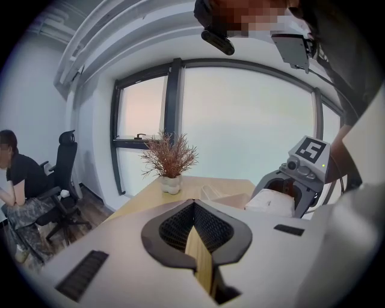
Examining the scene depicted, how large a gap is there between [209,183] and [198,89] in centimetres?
85.5

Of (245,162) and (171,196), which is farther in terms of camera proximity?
(245,162)

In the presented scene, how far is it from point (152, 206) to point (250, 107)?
41.16 inches

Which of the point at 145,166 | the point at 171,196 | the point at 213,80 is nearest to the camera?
the point at 171,196

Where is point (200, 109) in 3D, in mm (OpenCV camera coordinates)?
(75, -436, 823)

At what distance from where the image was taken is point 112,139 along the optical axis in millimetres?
1019

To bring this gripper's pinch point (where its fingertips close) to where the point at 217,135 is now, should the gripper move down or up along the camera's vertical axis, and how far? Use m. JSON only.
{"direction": "up", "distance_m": 0.236}

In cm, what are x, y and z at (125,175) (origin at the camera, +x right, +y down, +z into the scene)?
(-104.0, 33.3, 118.8)

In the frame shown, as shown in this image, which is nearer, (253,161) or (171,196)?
(171,196)

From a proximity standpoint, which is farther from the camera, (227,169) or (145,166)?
(145,166)

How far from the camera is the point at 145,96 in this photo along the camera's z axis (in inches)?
34.29

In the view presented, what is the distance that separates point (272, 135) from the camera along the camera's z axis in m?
0.723

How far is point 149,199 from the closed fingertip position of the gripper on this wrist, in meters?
0.341

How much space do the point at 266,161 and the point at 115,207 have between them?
83.92 inches

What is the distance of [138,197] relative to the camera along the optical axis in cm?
35.7

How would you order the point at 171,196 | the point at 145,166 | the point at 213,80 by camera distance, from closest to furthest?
the point at 171,196, the point at 213,80, the point at 145,166

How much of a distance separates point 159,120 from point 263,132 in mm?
1050

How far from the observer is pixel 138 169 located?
42.96 inches

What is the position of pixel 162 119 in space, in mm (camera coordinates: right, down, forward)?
(-309, -353, 878)

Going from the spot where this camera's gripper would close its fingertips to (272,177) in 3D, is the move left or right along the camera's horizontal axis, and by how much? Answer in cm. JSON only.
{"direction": "right", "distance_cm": 15.6}

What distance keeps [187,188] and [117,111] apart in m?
1.361

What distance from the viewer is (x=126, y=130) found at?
1.019 m

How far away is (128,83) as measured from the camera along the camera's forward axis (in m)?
0.827

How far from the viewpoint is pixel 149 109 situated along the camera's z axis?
2.931 feet

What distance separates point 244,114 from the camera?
0.748 metres

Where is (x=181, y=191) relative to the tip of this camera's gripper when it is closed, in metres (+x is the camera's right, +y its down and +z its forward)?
(-0.064, 0.130, 0.315)

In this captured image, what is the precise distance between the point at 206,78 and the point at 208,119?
0.440 m
